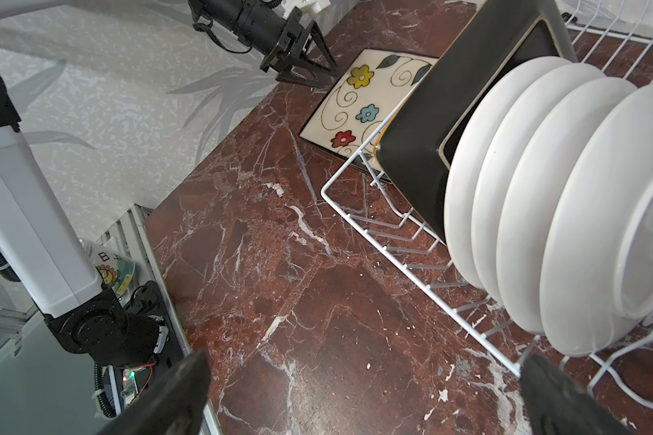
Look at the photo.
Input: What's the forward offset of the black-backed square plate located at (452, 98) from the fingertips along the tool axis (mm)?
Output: approx. 165 mm
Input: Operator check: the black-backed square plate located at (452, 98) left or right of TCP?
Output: right
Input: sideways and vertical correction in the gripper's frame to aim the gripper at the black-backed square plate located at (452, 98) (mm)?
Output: 69 mm to the right, then 40 mm up
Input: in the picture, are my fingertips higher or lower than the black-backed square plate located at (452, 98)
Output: lower
